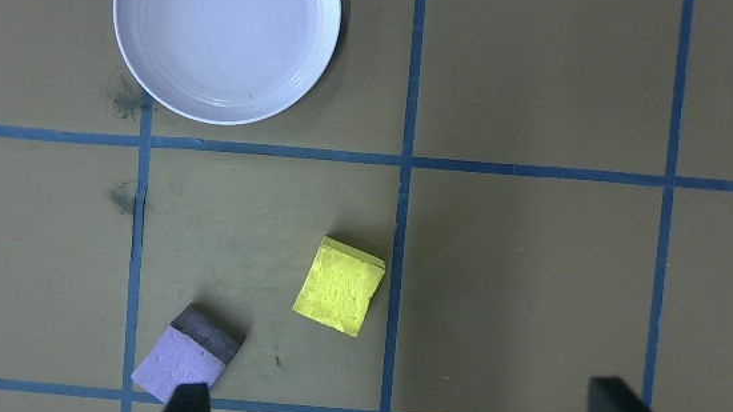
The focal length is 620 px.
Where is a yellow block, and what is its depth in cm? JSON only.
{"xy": [337, 287], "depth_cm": 51.1}
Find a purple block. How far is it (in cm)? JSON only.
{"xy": [187, 352], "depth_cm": 51.2}
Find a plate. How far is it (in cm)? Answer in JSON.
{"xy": [227, 10], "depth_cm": 55.9}
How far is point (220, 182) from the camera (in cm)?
56.7
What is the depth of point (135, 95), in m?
0.565
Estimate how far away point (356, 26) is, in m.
0.561
